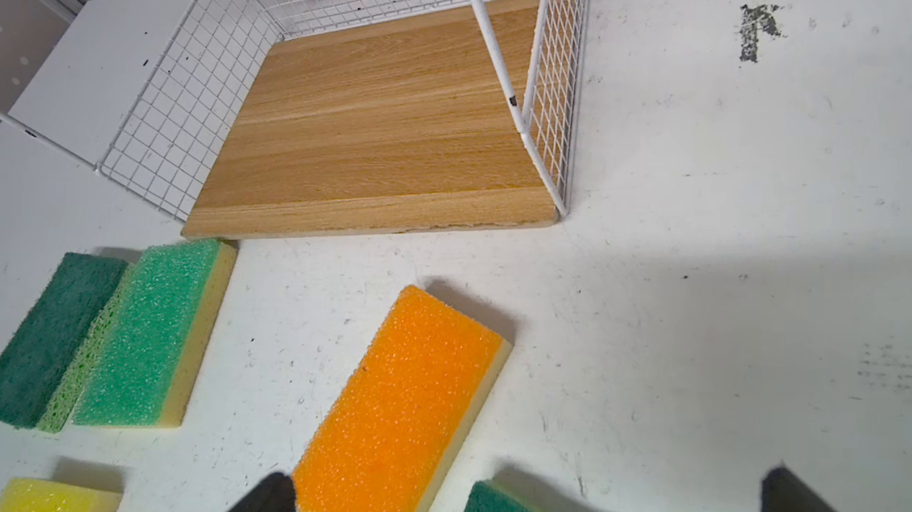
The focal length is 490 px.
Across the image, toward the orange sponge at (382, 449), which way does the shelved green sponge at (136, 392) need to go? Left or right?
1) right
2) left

1) right

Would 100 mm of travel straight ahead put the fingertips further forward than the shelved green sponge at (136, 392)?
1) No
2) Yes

1) No

